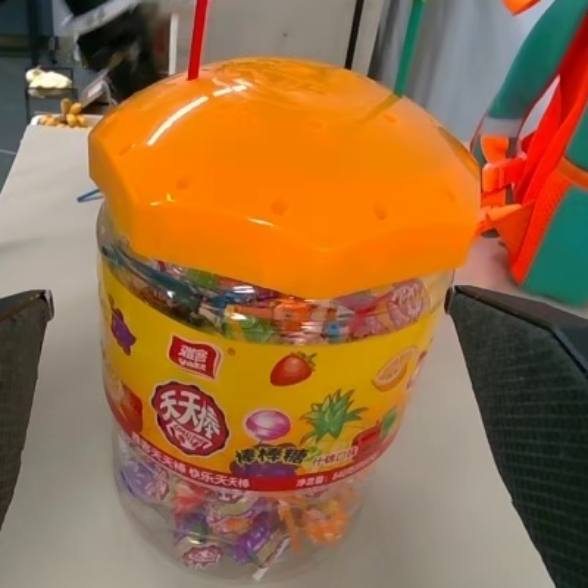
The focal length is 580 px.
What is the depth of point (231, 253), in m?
0.148
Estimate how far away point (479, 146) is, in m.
0.494
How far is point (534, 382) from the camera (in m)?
0.076
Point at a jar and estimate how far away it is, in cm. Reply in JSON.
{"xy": [272, 337], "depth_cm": 15.9}
